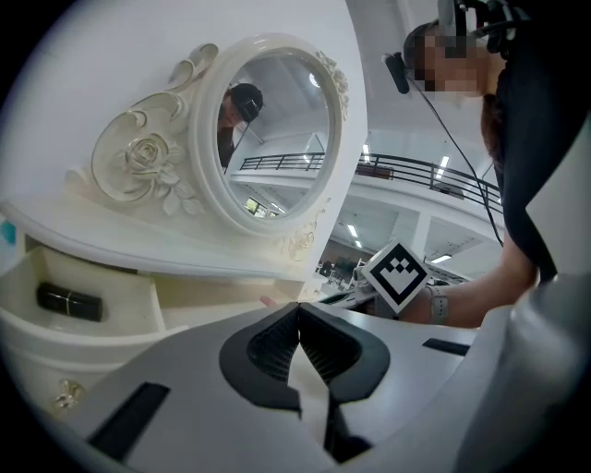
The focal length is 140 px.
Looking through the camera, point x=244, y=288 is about 34.4 centimetres away.
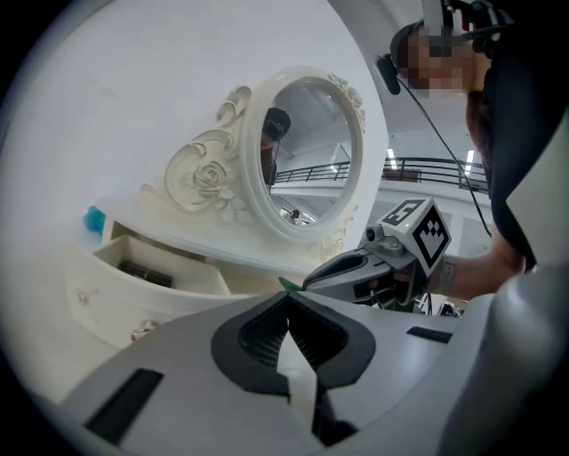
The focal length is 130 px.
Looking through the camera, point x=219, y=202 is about 26.8 centimetres away.
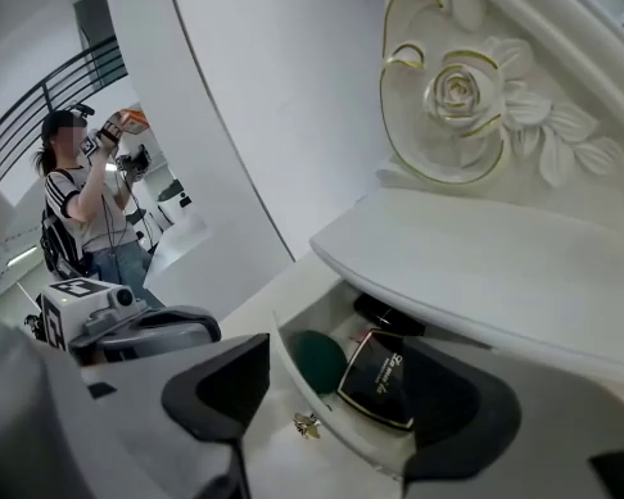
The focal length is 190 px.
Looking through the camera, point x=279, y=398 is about 18.5 centimetres away.
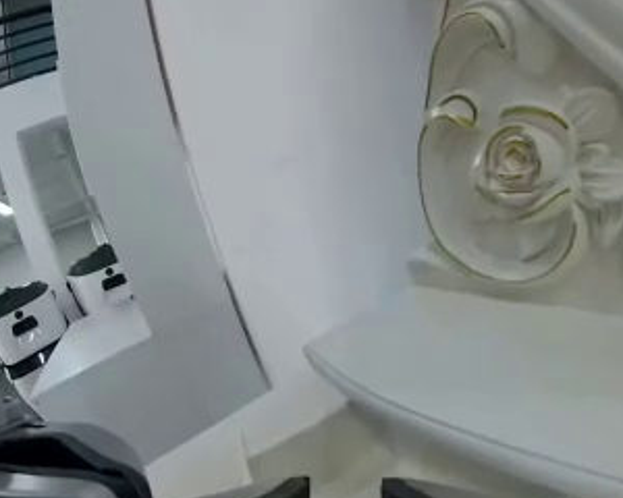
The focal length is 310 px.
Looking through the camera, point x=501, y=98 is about 16.9 centimetres away.
